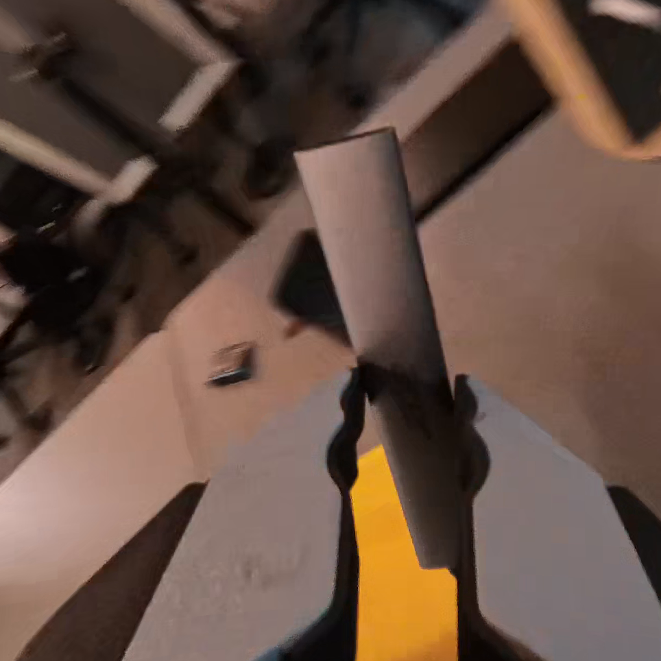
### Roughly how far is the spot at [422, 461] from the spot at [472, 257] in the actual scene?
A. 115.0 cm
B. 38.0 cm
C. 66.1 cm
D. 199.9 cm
B

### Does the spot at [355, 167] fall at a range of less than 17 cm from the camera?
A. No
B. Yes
B

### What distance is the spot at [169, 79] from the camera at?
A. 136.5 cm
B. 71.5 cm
B

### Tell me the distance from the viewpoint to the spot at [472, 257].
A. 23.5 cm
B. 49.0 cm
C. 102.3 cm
B

